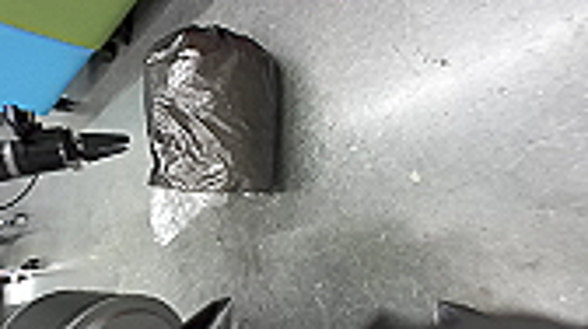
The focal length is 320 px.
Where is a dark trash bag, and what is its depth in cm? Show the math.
Location: (211, 113)
Edge pixels: (211, 26), (211, 190)
Size in pixels = 190 − 26 = 164 px
Actual size ≈ 29.0 cm
Distance = focal length × actual size / size in pixels = 320 × 29.0 / 164 = 56.6 cm
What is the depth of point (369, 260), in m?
0.530
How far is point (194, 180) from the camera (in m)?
0.519
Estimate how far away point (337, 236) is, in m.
0.569
